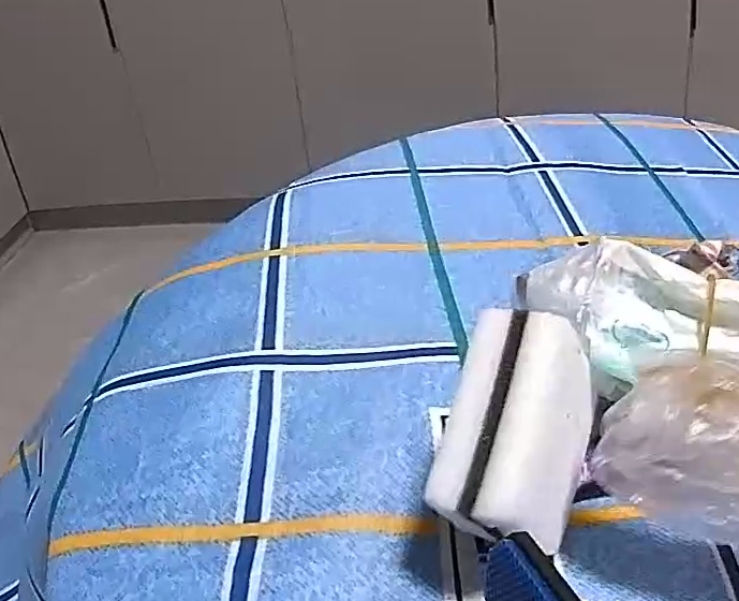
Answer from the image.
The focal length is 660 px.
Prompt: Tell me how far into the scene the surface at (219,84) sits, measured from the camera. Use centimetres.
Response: About 140.4 centimetres from the camera.

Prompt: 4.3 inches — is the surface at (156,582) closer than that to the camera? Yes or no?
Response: No.

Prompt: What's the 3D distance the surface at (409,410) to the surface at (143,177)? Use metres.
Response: Somewhere around 1.495 metres.

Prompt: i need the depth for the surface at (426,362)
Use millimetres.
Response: 259 millimetres.

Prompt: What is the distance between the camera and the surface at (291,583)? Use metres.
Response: Close to 0.178 metres.

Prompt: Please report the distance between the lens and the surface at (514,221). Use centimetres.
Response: 34.9 centimetres or so.

